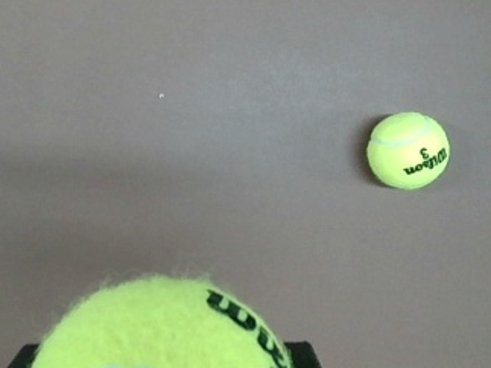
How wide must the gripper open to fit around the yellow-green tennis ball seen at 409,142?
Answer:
roughly 6.8 cm
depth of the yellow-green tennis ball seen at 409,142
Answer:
About 49.7 cm.
